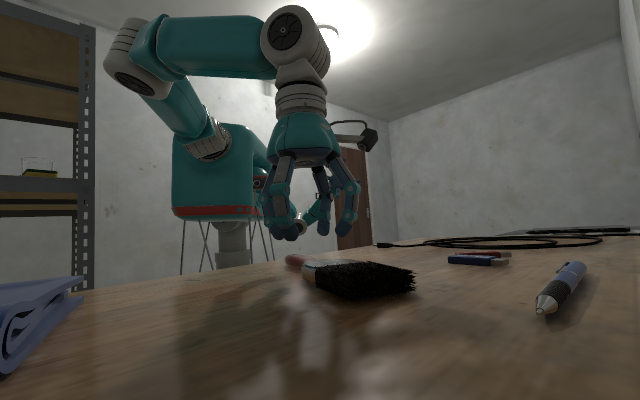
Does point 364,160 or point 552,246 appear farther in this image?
point 364,160

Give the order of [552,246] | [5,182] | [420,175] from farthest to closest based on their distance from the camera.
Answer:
[420,175] > [5,182] > [552,246]

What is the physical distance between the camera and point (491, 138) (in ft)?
12.45

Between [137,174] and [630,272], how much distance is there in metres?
2.79

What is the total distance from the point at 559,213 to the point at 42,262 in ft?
15.98

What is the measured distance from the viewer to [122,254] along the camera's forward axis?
87.72 inches

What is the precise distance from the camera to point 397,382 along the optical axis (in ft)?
0.28

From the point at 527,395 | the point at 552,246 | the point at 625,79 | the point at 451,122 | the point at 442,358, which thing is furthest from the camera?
the point at 451,122

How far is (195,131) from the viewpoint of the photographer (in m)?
0.65

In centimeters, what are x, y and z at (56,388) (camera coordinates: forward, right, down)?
(9.5, -8.9, 6.4)

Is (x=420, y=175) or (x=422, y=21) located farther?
(x=420, y=175)

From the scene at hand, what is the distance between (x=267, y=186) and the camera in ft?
1.10

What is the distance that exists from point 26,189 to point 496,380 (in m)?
1.04

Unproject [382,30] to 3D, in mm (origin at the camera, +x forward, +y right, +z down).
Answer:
(2592, 576, -1561)

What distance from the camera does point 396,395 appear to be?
0.257 feet

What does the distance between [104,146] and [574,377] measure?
9.293 feet

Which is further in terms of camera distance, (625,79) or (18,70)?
(625,79)

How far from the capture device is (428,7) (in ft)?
7.71

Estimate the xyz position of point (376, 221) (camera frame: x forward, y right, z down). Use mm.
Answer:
(4467, 897, 341)

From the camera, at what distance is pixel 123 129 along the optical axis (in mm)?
2330

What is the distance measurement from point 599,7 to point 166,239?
14.182ft

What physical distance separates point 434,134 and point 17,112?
4.48 metres

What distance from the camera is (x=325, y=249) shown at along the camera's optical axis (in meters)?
3.67
